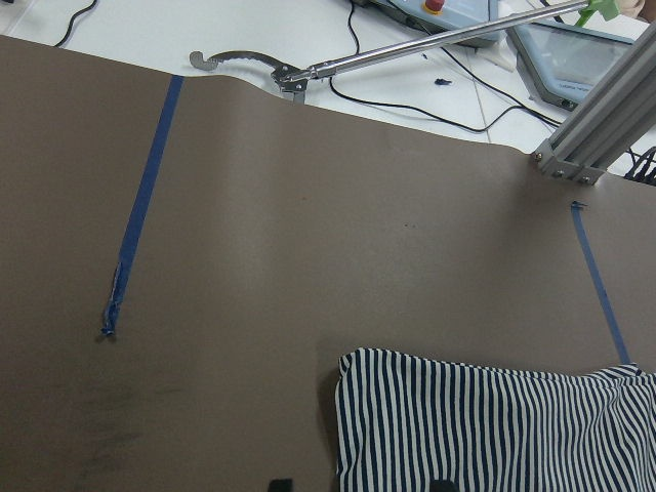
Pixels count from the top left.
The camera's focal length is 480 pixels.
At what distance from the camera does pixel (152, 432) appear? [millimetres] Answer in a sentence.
The depth of pixel (152, 432) is 269 millimetres.
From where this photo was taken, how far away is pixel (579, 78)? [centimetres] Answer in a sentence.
From where the picture was taken, pixel (579, 78) is about 80.1 centimetres away.
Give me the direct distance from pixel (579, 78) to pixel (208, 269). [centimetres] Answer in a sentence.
The direct distance between pixel (579, 78) and pixel (208, 269) works out to 75.2 centimetres.
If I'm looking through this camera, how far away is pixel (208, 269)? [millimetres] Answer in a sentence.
Pixel (208, 269) sits 334 millimetres from the camera.
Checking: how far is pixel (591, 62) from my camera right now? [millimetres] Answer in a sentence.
Pixel (591, 62) appears at a camera distance of 845 millimetres.
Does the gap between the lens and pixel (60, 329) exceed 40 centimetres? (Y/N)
N
